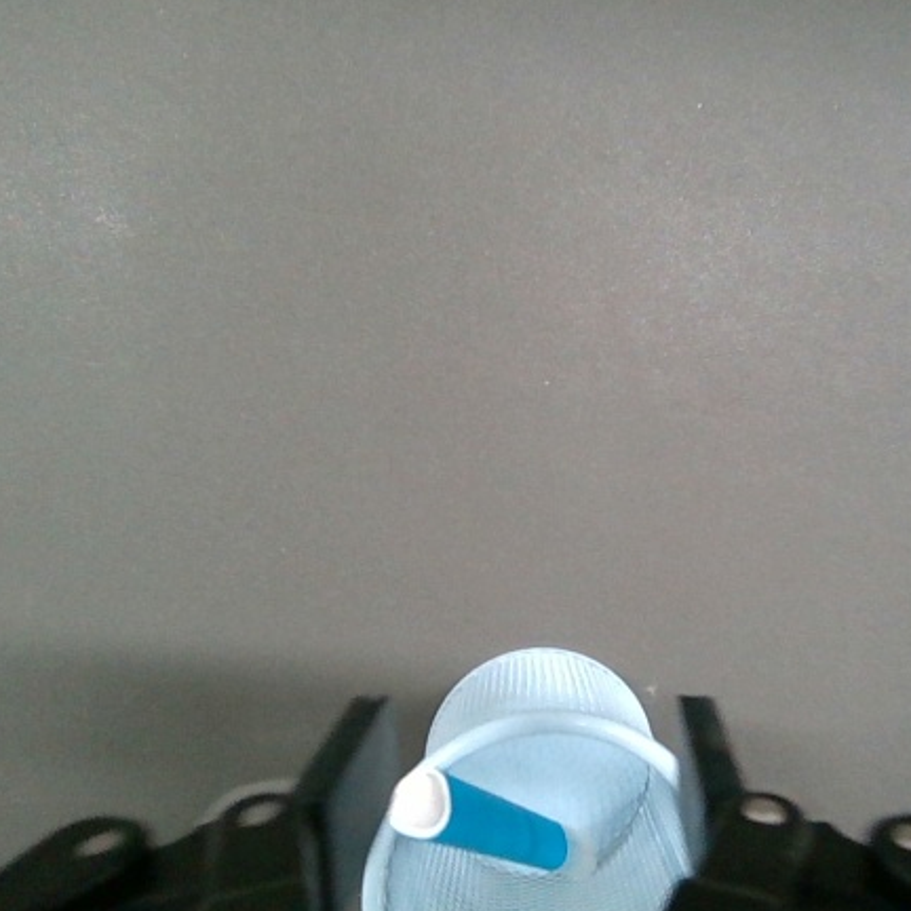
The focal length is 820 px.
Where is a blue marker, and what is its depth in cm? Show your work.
Position in the image: (490, 821)
Edges: (474, 851), (488, 794)
Apparent size = sqrt((488 - 474)^2 + (851 - 794)^2) = 59 px
Actual size: about 1.3 cm
Distance = focal length * actual size / apparent size = 820 * 1.3 / 59 = 18.1 cm
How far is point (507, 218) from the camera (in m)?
0.292
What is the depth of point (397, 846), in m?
0.190
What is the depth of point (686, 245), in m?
0.297
